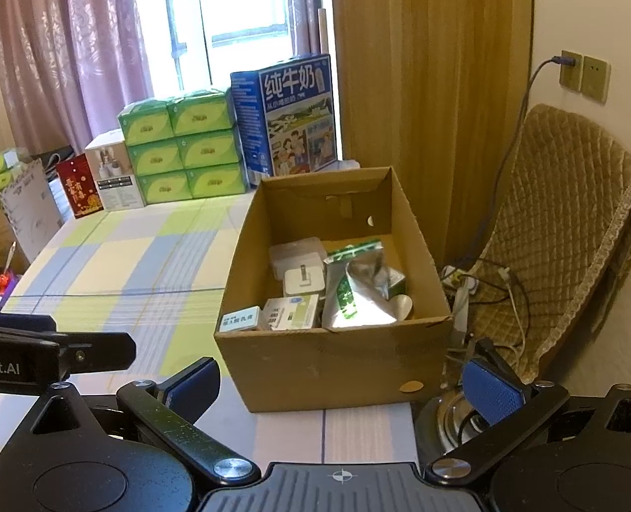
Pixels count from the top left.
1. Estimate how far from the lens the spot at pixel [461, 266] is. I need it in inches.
44.5 in
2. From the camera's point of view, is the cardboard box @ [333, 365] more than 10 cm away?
yes
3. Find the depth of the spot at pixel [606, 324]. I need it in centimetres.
59.1 cm
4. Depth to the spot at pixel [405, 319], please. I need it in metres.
0.472 m
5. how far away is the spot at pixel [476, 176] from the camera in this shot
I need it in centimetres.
95.9 cm
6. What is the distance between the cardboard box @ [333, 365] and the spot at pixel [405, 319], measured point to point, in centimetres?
16.7 cm
